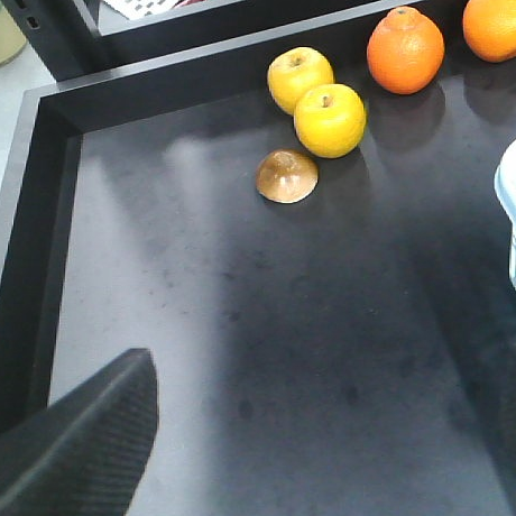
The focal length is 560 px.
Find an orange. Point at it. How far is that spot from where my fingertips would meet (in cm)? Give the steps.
Where the fingertips would meet: at (334, 383), depth ≈ 12.0 cm
Orange: at (406, 44), depth ≈ 63.9 cm
Forward = object depth − fingertip depth = 63.9 − 12.0 = 51.9 cm
Right of the fingertips ≈ 8.4 cm
Down from the fingertips ≈ -26.0 cm
Total distance = √(forward² + right² + down²) = √(51.9² + 8.4² + (-26.0)²) = 58.7 cm
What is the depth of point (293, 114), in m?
0.679
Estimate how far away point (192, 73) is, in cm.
71.0
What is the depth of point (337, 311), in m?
0.526
